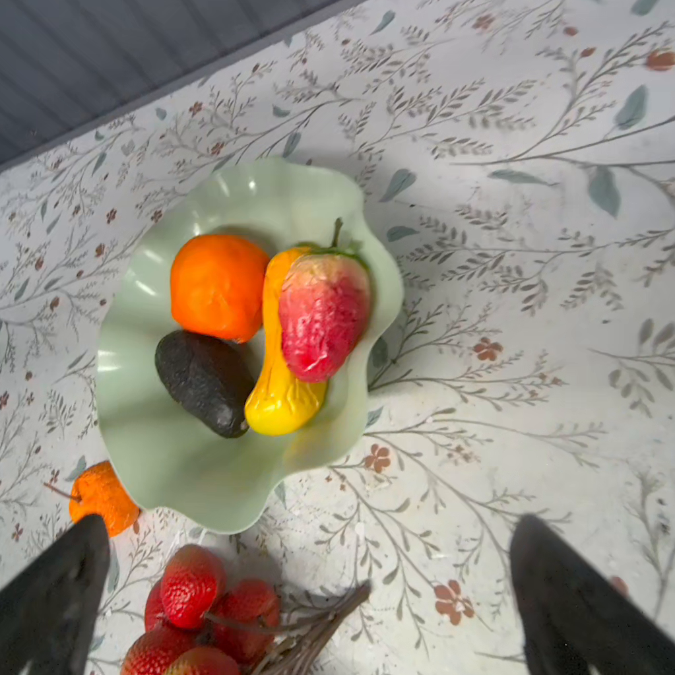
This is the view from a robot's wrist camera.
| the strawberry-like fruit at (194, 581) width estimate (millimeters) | 32 |
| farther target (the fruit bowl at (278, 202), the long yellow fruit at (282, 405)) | fruit bowl |
